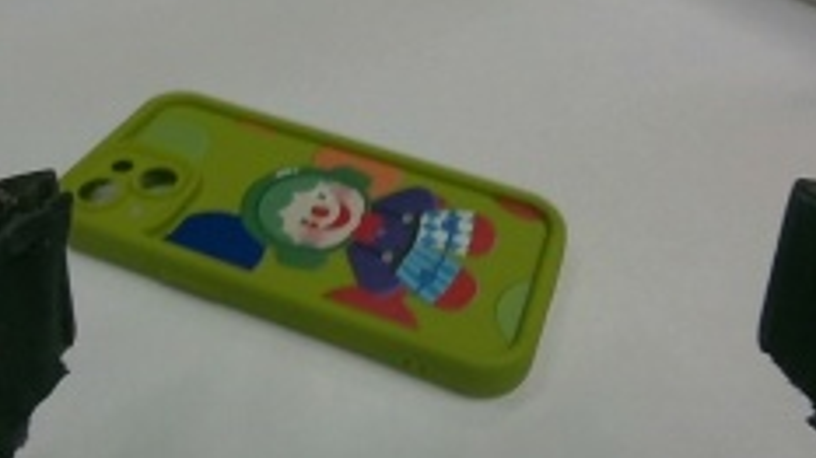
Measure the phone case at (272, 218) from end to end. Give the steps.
Actual span ≈ 14.9 cm
Endpoints: (89, 157), (548, 310)
Apparent span = √((548 − 89)² + (310 − 157)²) = 484 px
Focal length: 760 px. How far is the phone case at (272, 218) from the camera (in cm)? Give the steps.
Distance = focal length × actual span ÷ apparent span = 760 × 14.9 ÷ 484 = 23.4 cm
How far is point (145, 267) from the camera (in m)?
0.223
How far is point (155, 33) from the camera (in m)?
0.330
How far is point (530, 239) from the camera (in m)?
0.232
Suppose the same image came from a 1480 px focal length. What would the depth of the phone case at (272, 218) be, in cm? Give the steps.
Distance = focal length × actual span ÷ apparent span = 1480 × 14.9 ÷ 484 = 45.6 cm
